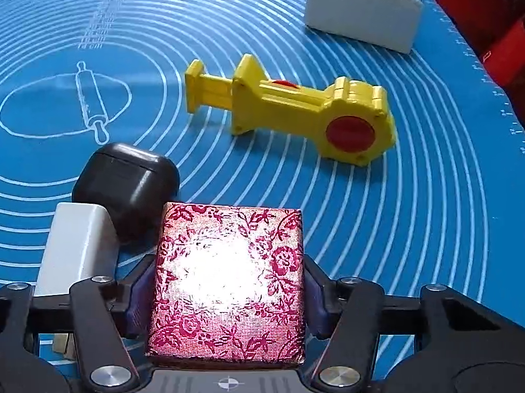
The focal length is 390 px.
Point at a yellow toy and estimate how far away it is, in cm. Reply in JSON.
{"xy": [293, 109], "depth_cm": 19.1}
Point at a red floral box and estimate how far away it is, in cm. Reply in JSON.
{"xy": [227, 283], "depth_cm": 11.1}
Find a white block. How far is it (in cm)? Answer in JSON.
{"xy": [80, 249], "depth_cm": 13.6}
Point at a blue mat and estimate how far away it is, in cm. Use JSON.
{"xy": [439, 199], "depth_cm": 19.4}
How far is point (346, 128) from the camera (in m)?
0.189
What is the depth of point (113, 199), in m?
0.164
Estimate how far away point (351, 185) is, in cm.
19.9
